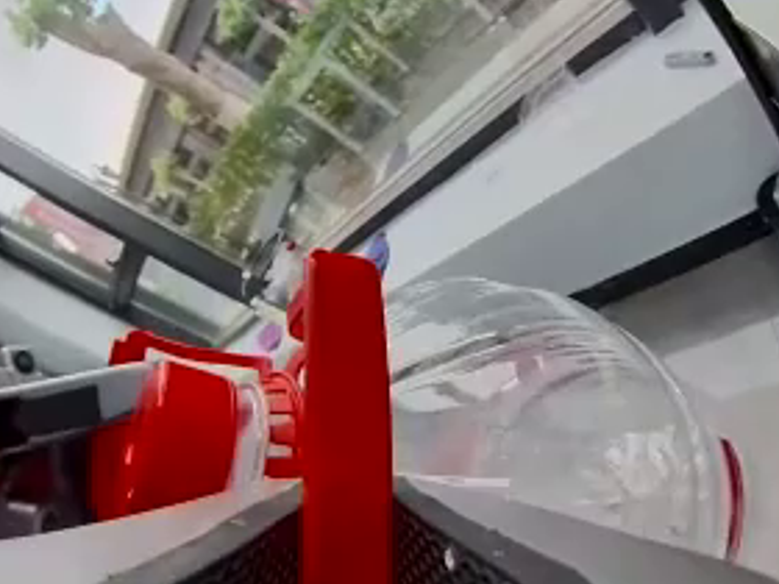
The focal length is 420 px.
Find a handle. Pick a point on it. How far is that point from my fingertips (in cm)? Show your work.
Where the fingertips would meet: pixel (325, 480), depth ≈ 10.7 cm
Handle: pixel (335, 488), depth ≈ 9.2 cm
Forward = object depth - fingertip depth = 9.2 - 10.7 = -1.5 cm
Right of the fingertips ≈ 0.3 cm
Down from the fingertips ≈ -0.6 cm
Total distance = sqrt(forward^2 + right^2 + down^2) = sqrt((-1.5)^2 + 0.3^2 + (-0.6)^2) = 1.6 cm
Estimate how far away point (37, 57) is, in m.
1.124
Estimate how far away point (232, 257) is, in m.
1.757
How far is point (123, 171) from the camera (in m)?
1.513
